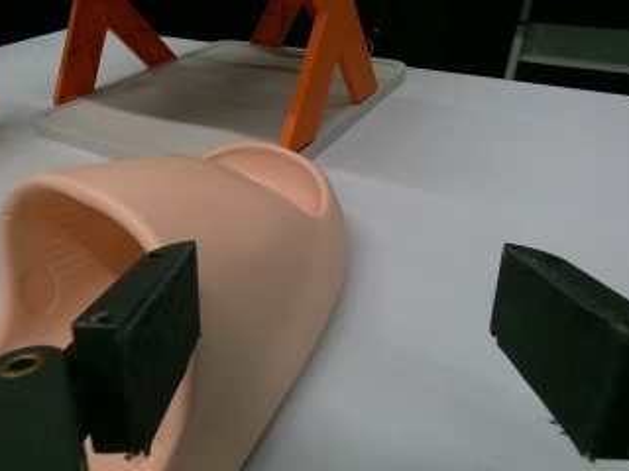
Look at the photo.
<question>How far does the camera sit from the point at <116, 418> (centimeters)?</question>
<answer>About 6.4 centimeters.</answer>
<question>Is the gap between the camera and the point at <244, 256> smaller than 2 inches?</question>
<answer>No.</answer>
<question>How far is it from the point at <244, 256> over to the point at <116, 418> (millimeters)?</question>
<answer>About 75 millimeters.</answer>
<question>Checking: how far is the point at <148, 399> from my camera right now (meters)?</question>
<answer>About 0.068 meters.</answer>
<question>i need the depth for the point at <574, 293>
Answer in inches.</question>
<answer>About 3.0 inches.</answer>
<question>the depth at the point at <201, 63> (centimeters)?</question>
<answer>About 44.9 centimeters.</answer>
